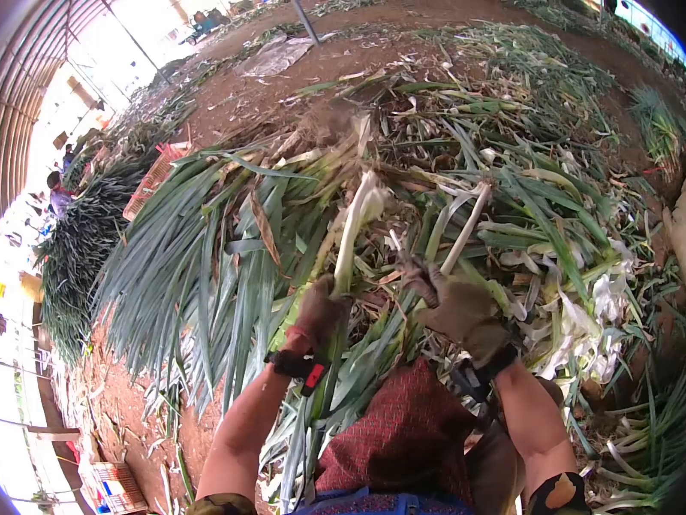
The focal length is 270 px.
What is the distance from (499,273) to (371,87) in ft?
4.71

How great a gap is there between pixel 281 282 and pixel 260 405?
34.3cm

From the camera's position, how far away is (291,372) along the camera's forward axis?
36.2 centimetres

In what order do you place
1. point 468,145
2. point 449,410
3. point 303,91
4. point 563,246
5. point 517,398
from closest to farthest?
point 517,398 < point 449,410 < point 563,246 < point 468,145 < point 303,91

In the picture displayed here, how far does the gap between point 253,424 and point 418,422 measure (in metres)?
0.23

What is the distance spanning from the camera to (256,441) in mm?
295

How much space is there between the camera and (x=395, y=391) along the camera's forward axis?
356mm

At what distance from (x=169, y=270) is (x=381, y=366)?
22.05 inches

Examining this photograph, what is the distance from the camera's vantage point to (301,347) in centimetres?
38.1

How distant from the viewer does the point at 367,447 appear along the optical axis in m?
0.32

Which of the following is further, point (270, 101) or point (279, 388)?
point (270, 101)

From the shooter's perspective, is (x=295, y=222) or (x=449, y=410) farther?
(x=295, y=222)

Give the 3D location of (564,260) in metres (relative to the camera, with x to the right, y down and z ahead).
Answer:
(0.445, 0.002, 0.393)

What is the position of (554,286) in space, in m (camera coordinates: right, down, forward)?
(0.453, 0.058, 0.429)

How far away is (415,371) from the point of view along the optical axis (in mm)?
375

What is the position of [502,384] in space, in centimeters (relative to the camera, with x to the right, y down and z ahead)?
(21.4, 16.7, 27.7)

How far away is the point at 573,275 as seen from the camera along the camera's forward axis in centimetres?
37.6

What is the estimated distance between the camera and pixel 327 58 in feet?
5.82

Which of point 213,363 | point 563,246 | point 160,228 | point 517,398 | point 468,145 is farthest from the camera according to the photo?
point 468,145

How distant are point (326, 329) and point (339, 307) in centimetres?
4.1

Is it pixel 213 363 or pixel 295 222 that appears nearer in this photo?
pixel 213 363

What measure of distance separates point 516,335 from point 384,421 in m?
0.34

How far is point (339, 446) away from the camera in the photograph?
347 millimetres
